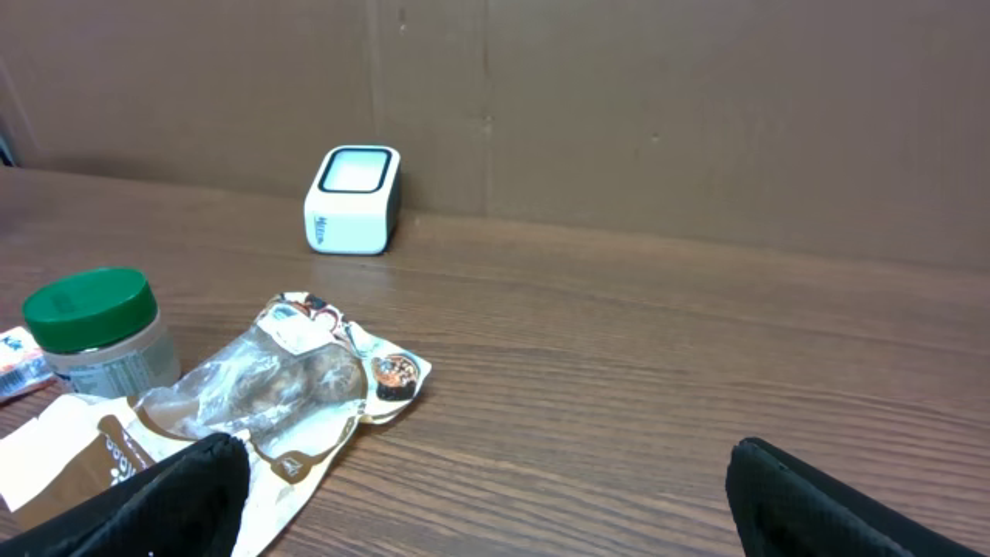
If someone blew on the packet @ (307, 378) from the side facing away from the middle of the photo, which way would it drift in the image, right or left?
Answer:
right
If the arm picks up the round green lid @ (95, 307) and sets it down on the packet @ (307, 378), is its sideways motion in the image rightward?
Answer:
yes
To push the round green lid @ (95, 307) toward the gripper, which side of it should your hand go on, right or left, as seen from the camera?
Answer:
left
